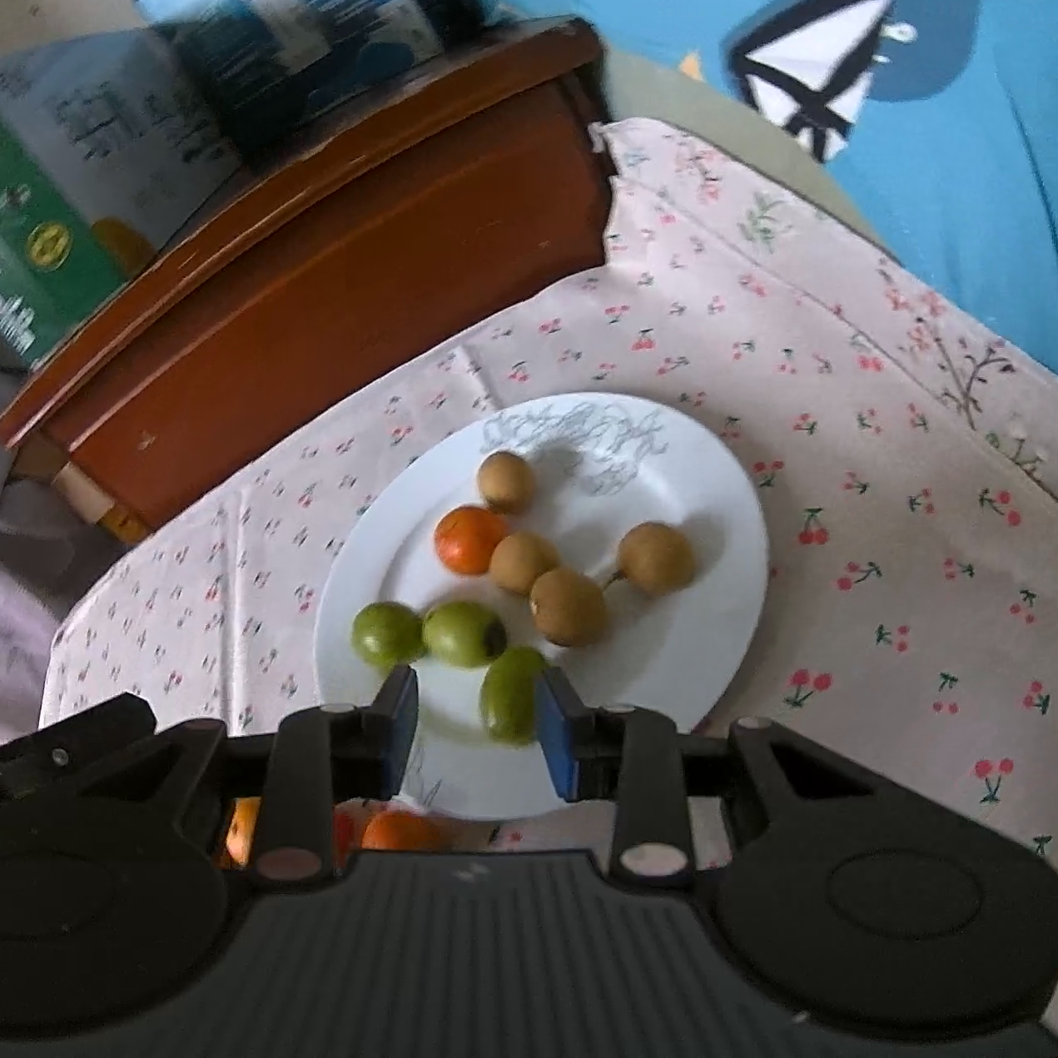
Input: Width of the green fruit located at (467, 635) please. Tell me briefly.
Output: Looks like 3.3cm.
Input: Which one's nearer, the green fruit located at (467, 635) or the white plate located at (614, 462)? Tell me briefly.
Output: The nearer one is the green fruit.
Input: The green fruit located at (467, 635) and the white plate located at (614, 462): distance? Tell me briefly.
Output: About 10.6cm apart.
